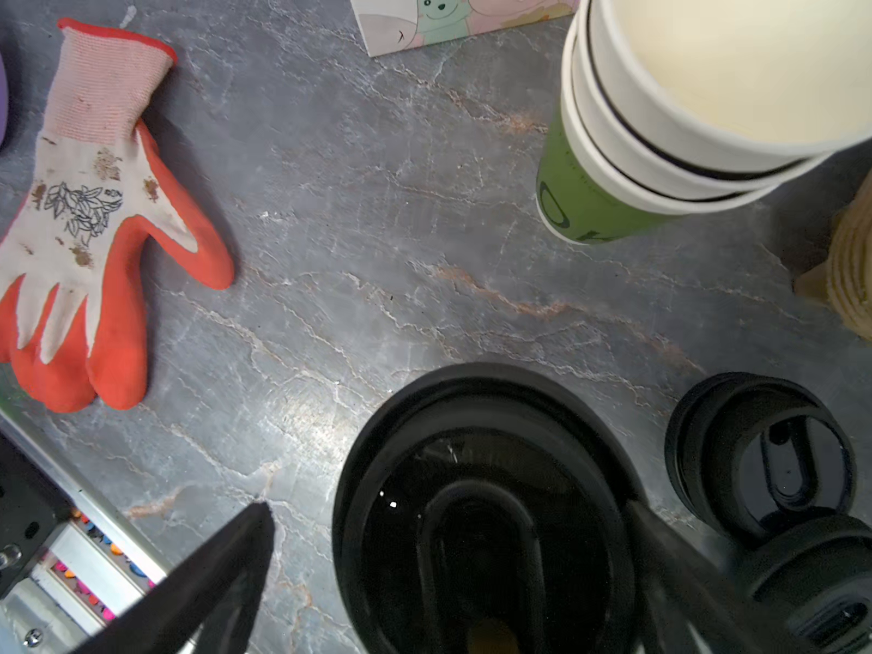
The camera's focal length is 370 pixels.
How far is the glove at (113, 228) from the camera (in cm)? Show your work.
Physical size ≈ 12.9 cm
Edges: (24, 201), (233, 265)
Apparent size = √((233 − 24)² + (265 − 201)²) = 219 px
Depth = focal length × physical size ÷ apparent size = 370 × 12.9 ÷ 219 = 21.8 cm
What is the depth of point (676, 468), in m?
0.214
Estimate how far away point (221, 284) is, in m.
0.225
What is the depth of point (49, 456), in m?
0.235
